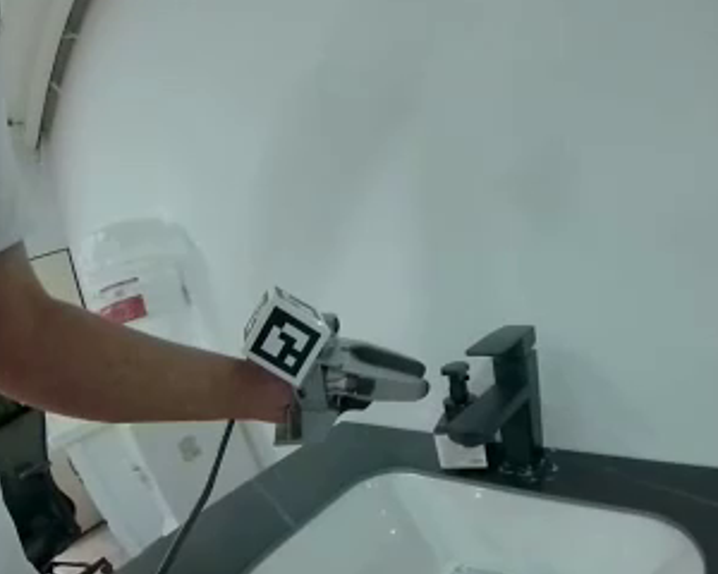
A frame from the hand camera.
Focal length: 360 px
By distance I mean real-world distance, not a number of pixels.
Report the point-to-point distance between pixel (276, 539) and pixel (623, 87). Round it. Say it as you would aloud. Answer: Sixty-four centimetres
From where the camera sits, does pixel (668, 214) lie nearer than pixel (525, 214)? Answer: Yes
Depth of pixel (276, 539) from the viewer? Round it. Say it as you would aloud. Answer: Thirty-eight centimetres
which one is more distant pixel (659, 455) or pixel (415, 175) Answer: Pixel (415, 175)
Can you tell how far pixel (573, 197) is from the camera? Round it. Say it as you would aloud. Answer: Thirty-six centimetres
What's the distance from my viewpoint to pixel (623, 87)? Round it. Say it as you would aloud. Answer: Thirty-one centimetres
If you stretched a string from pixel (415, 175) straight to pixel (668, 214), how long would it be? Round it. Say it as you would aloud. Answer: Thirty-one centimetres
